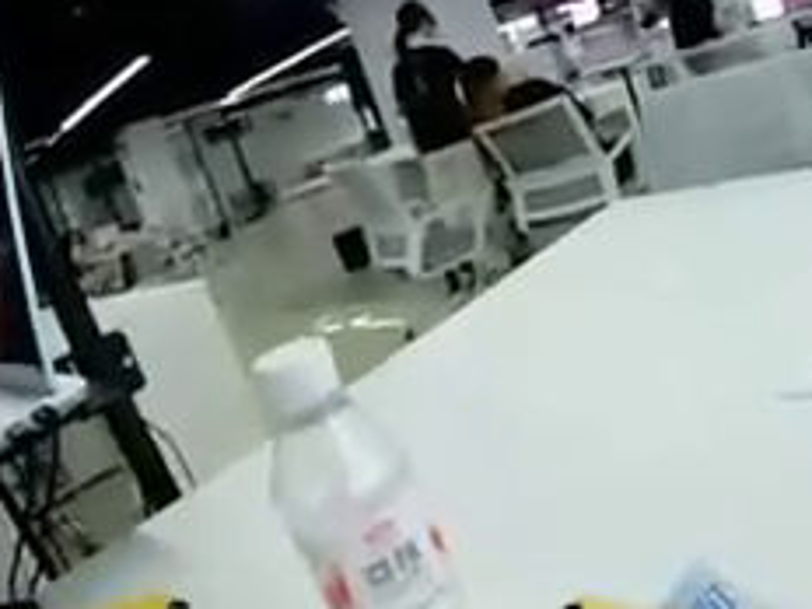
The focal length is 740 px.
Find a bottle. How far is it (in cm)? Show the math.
Location: (344, 491)
Edges: (303, 551), (419, 493)
Span in pixels = √((419 - 303)² + (551 - 493)²) = 130 px
Real span ≈ 5.2 cm
Distance from the camera = focal length × real span / span in pixels = 740 × 5.2 / 130 = 29.6 cm
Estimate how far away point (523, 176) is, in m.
3.032
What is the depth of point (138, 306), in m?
2.069
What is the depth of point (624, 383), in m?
0.545
